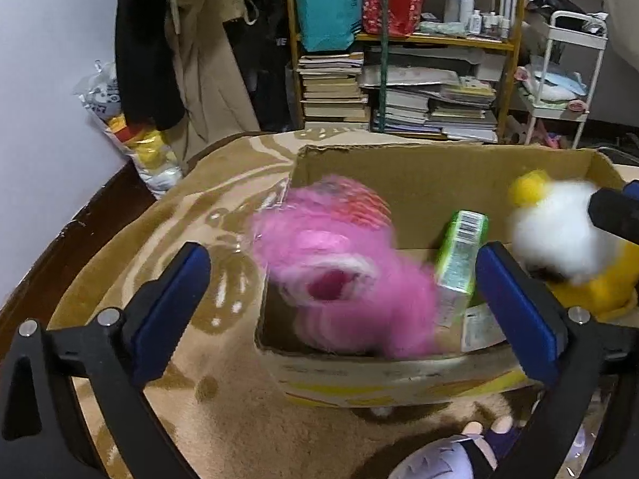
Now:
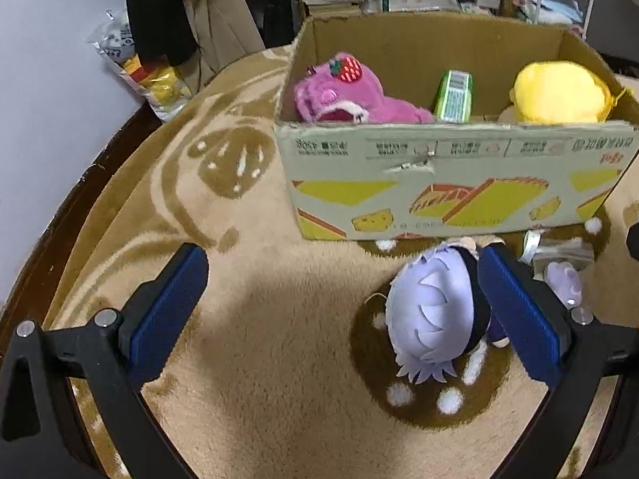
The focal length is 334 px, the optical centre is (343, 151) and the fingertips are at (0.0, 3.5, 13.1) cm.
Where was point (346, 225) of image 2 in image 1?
[340, 402]
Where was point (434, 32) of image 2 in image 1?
[449, 168]
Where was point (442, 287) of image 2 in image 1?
out of view
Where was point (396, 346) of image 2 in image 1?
out of view
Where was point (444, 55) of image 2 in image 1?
[455, 191]
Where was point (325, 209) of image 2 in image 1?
[317, 394]
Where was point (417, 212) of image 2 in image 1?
[421, 395]
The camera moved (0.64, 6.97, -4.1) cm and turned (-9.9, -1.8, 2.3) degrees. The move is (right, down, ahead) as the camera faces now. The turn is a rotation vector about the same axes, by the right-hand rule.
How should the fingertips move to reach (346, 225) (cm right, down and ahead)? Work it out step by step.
In image 1: (340, 402)
Lens distortion: too large to triangulate
Depth ≈ 21.9 cm
Right of the camera = (x − centre x) × depth / focal length = (346 − 343) × 21.9 / 334 = 0.2 cm
Down from the camera = (y − centre y) × depth / focal length = (225 − 151) × 21.9 / 334 = 4.9 cm
Offset = (right, down, depth) − fingertips = (0.2, 4.9, 21.9) − (0.0, 3.5, 13.1) = (0.2, 1.4, 8.8) cm
Between the fingers? no
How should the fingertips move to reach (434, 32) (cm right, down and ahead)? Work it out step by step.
In image 1: (449, 168)
Lens distortion: too large to triangulate
Depth ≈ 26.5 cm
Right of the camera ≈ 7.8 cm
Down from the camera ≈ -10.2 cm
Offset = (right, down, depth) − fingertips = (7.8, -10.2, 26.5) − (0.0, 3.5, 13.1) = (7.8, -13.7, 13.4) cm
Between the fingers? no
